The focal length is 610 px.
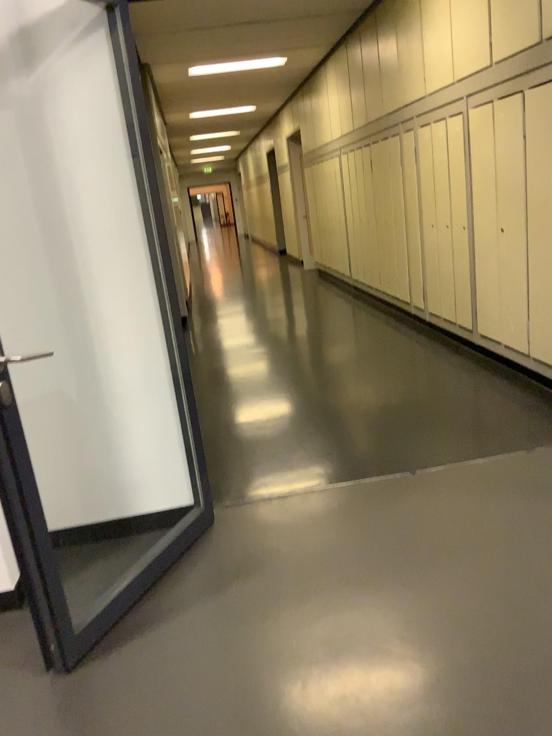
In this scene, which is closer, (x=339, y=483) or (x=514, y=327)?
(x=339, y=483)

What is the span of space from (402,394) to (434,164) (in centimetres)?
190

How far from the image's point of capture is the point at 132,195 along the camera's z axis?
2.42 metres

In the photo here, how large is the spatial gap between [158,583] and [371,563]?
834 mm

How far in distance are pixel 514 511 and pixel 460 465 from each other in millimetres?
483

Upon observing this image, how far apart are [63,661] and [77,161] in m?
1.80

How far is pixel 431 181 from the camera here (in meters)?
4.85

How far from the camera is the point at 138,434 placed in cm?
269

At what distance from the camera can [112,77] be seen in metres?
2.32

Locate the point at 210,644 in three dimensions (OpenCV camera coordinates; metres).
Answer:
(-0.21, 0.94, 2.02)

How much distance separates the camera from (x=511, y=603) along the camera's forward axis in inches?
80.0

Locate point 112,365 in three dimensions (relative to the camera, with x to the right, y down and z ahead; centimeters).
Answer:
(-69, 2, 260)

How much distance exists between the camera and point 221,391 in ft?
15.6

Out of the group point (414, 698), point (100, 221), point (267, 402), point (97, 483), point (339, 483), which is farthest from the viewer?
point (267, 402)

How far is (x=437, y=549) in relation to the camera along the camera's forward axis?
2.38m

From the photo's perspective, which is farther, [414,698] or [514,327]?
[514,327]

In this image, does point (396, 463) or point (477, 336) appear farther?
point (477, 336)

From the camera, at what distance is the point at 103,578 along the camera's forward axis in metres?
2.34

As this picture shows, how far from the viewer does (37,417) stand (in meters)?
2.62

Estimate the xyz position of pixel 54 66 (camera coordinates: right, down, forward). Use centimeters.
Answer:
(-83, -110, 230)

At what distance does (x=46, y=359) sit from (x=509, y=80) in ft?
10.1

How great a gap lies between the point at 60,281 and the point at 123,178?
491mm

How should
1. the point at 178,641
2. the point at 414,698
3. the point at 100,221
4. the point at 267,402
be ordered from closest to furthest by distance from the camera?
the point at 414,698
the point at 178,641
the point at 100,221
the point at 267,402
